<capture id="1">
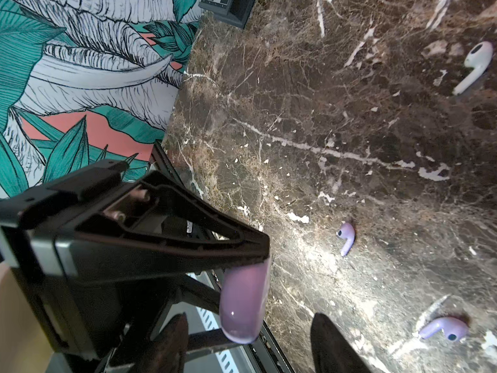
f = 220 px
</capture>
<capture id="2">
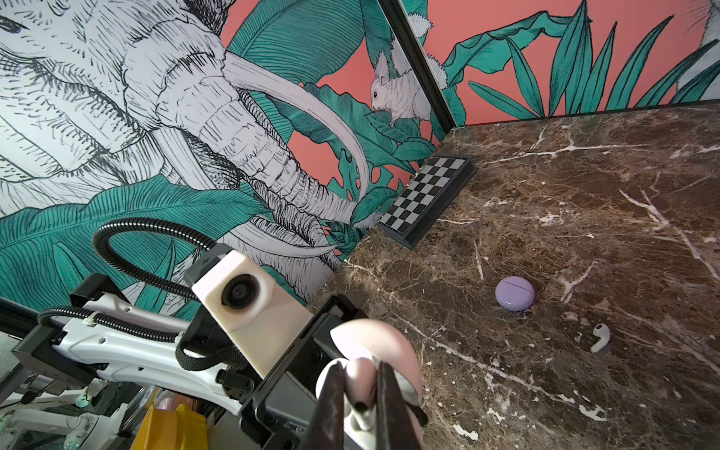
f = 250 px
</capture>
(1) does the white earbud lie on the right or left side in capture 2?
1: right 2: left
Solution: 1
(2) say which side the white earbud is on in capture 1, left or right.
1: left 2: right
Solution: 2
